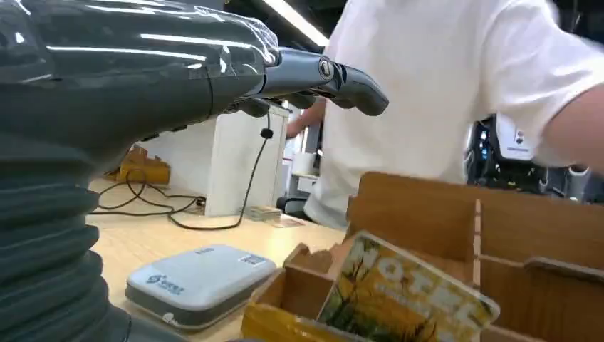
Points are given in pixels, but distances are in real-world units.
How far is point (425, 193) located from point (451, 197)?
1.9 centimetres

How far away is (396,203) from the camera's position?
0.25 metres

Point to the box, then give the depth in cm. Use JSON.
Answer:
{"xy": [421, 214], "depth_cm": 24.6}

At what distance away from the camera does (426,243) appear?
0.804 feet

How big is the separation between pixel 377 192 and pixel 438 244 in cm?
6.2

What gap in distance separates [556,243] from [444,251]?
2.89 inches

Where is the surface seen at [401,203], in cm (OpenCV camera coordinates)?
(8.1, 2.4, 25.0)

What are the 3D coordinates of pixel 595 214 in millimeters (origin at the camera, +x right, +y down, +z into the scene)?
(201, 28, 209)

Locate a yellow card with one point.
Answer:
(402, 303)

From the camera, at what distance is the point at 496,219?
0.750ft

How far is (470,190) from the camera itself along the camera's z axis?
234mm

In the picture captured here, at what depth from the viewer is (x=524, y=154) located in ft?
6.23

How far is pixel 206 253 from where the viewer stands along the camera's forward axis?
319 millimetres

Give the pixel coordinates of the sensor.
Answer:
(199,284)

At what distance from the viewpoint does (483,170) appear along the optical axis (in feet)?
6.95

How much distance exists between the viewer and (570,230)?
21.4cm

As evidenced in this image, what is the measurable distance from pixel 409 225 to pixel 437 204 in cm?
2.7
